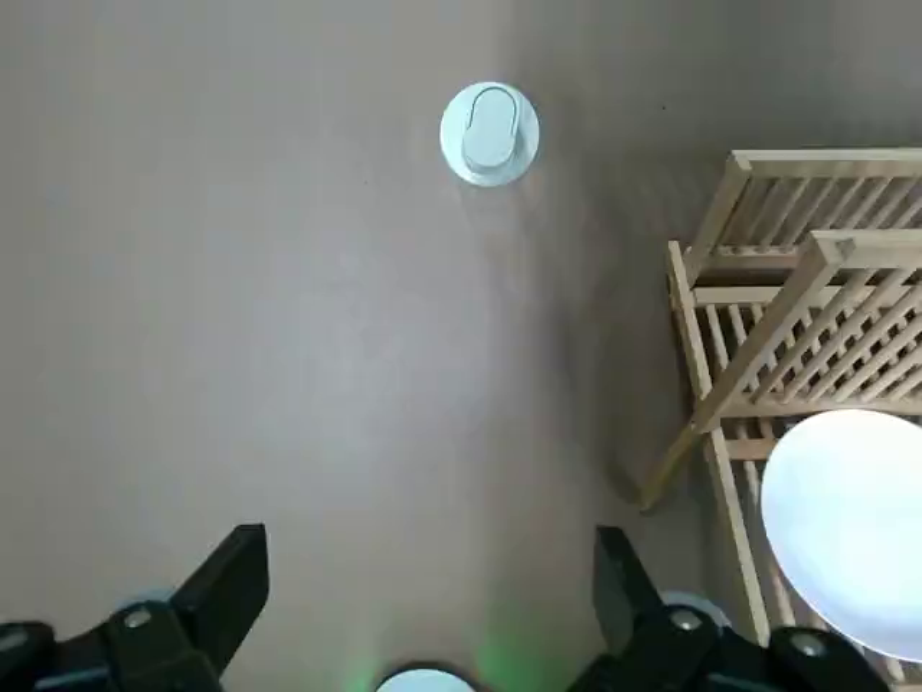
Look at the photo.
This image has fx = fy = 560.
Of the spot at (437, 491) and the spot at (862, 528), the spot at (437, 491) is lower.
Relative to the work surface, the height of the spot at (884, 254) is 268 millimetres.
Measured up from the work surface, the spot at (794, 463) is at 160 millimetres.
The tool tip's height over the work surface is 440 millimetres.
